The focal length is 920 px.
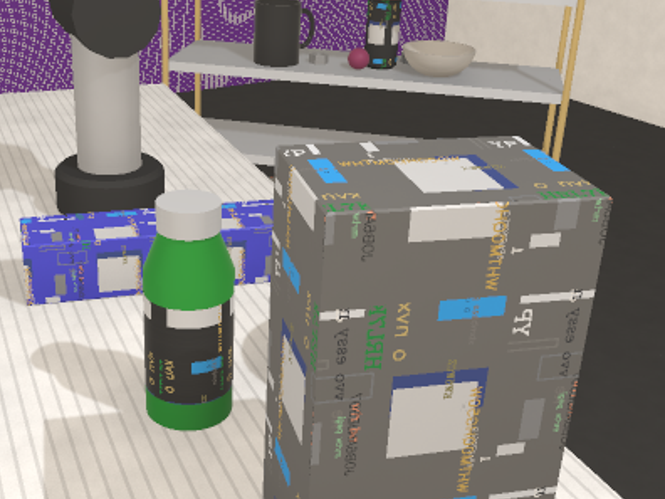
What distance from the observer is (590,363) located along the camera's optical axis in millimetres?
2157

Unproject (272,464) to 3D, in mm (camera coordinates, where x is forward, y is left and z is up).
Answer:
(371, 24, -86)

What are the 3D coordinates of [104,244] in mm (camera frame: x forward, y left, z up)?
(542, 136, 3)

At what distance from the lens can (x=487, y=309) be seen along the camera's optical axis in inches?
12.04

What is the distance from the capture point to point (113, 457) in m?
0.42

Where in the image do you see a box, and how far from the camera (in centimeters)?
(424, 358), 30.7 centimeters

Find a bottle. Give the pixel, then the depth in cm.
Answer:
[188,315], 41.5 cm

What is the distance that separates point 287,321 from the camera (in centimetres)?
33.0

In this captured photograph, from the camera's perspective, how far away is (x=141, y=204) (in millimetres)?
658

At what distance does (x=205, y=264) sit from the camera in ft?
1.35

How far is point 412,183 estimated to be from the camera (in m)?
0.30

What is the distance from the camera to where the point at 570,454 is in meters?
0.45
